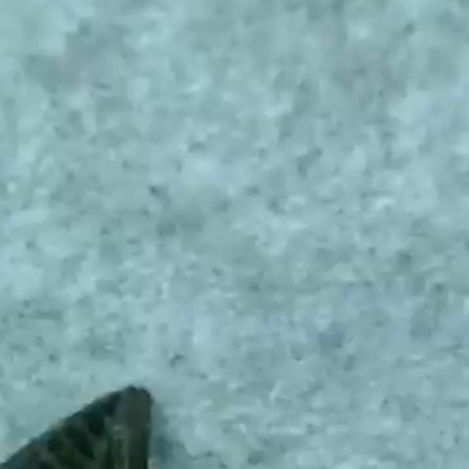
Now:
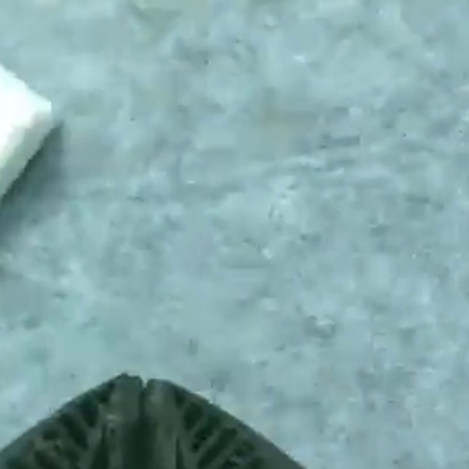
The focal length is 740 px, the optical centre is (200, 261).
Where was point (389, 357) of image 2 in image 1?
out of view
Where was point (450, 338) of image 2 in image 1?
out of view
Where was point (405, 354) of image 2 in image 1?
out of view
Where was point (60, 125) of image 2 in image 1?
out of view
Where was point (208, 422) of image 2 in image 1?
on the gripper
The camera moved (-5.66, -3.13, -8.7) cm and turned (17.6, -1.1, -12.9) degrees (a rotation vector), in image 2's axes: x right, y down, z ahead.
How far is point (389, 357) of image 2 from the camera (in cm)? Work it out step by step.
In image 1: out of view, so can't triangulate
Depth by eye ≈ 19.0 cm
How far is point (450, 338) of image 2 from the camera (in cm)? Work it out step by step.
In image 1: out of view, so can't triangulate
Depth by eye ≈ 18.8 cm
